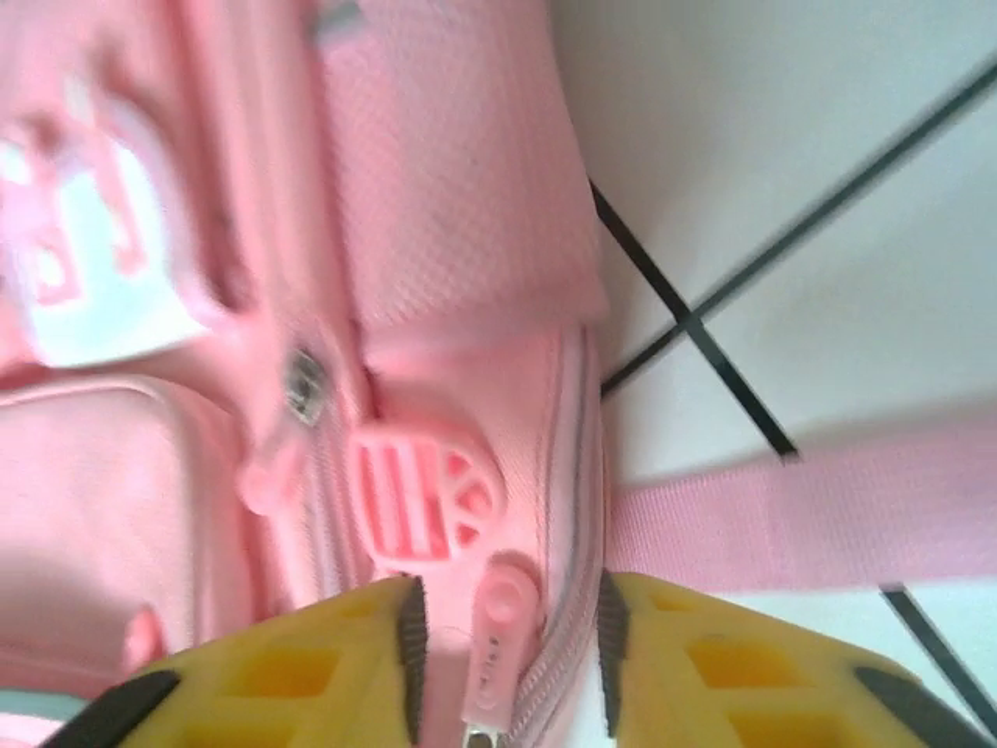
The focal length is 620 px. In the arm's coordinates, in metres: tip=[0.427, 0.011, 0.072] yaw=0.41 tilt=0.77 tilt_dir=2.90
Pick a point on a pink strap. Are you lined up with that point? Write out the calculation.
Pink strap: pixel (795, 508)
Where the gripper would land if lowered straight down: (671, 521)
Offset right in the picture ~ 0.027 m
Offset up in the picture ~ 0.006 m
Picture right, in the arm's axes = (cos(yaw), sin(yaw)) = (cos(0.41), sin(0.41)) = (0.917, 0.399)
Picture up, in the arm's axes = (-sin(yaw), cos(yaw)) = (-0.399, 0.917)
Move = offset right * picture right + offset up * picture up = 0.027 * (0.917, 0.399) + 0.006 * (-0.399, 0.917) = (0.022, 0.016) m
New position = tip + move = (0.427, 0.011) + (0.022, 0.016) = (0.449, 0.027) m
Distance to move = sqrt(0.022**2 + 0.016**2) = 0.027 m
Lined up (within 0.02 m)? 0.027 >= 0.02, so no
